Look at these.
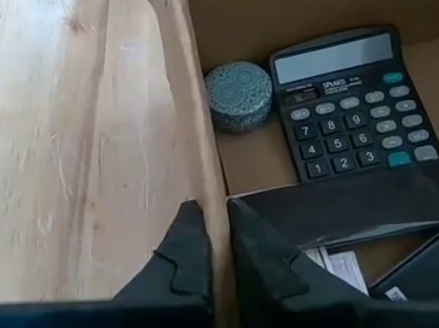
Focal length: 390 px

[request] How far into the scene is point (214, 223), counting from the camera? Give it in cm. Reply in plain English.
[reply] The camera is separated from point (214, 223) by 9 cm.
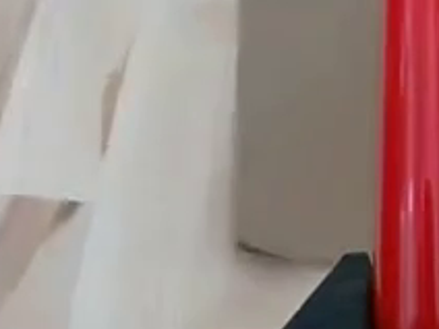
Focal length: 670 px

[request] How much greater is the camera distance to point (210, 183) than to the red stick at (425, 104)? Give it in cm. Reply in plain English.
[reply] The depth gap between the red stick at (425, 104) and the farther point (210, 183) is 19 cm.
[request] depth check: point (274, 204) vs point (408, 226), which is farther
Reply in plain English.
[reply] Of the pair point (274, 204) and point (408, 226), the one farther out is point (274, 204).
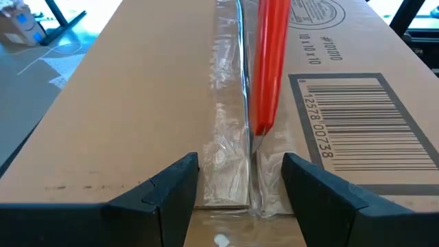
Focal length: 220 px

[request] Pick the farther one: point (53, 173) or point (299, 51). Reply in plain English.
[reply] Checking point (53, 173) against point (299, 51), the farther from the camera turns out to be point (299, 51).
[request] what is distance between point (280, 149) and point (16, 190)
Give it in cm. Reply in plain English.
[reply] The estimated distance from point (16, 190) to point (280, 149) is 13 cm.
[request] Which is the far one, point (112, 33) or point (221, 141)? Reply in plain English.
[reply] Between point (112, 33) and point (221, 141), the one lying at greater depth is point (112, 33).
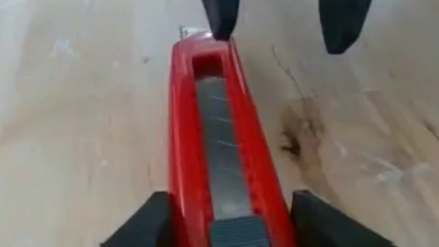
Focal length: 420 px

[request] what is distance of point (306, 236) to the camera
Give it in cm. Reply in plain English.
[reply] The depth of point (306, 236) is 9 cm.
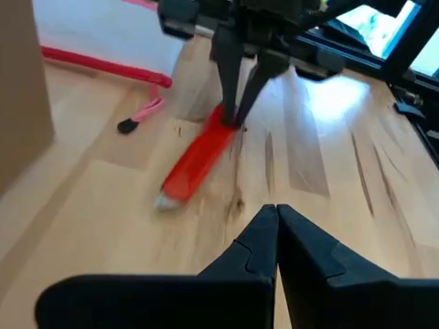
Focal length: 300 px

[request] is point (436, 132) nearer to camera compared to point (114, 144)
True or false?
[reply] False.
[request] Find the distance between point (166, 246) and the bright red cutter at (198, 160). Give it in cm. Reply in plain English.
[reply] The Euclidean distance from point (166, 246) to the bright red cutter at (198, 160) measures 8 cm.
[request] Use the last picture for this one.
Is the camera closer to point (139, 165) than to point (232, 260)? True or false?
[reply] False.
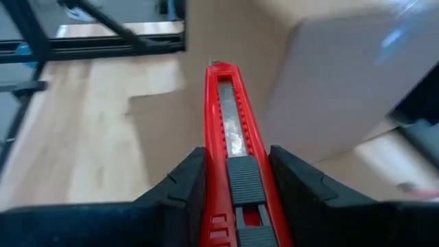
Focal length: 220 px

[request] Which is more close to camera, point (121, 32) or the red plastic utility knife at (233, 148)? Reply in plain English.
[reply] Between the red plastic utility knife at (233, 148) and point (121, 32), the nearer to the camera turns out to be the red plastic utility knife at (233, 148).
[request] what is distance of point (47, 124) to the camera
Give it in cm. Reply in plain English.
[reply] Along the camera's viewing axis, point (47, 124) is 40 cm out.
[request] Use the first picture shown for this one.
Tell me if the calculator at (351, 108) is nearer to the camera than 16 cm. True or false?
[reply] False.
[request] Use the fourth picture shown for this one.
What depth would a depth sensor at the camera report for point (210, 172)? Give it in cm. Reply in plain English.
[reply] Point (210, 172) is at a depth of 11 cm.
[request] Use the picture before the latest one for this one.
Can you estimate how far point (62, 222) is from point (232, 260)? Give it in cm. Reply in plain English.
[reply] The actual distance between point (232, 260) and point (62, 222) is close to 18 cm.
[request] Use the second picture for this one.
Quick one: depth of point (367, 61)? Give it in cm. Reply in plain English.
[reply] The camera's distance to point (367, 61) comes out to 30 cm.
